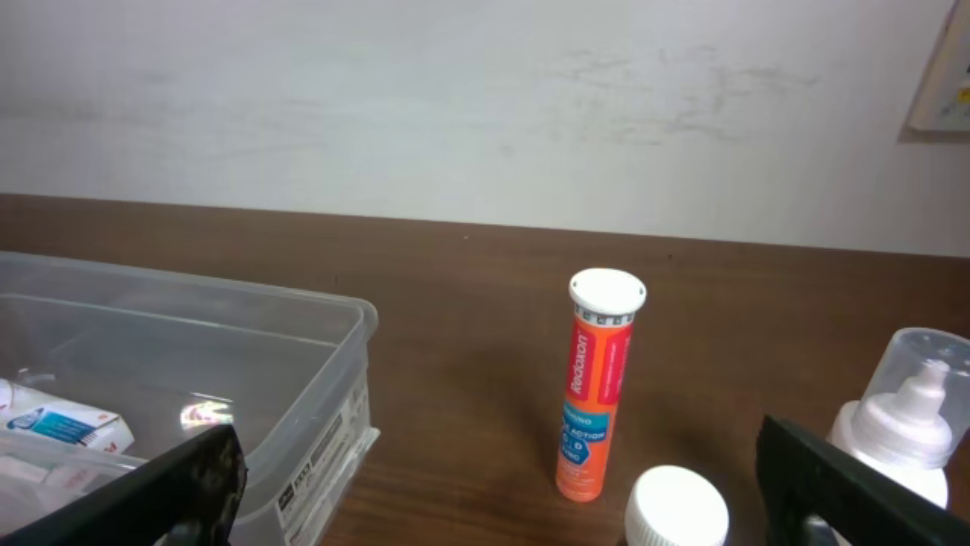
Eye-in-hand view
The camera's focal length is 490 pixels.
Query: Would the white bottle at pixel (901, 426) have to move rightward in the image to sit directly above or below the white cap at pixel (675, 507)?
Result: no
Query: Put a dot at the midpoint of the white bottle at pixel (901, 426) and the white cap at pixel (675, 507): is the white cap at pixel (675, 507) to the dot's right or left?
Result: left
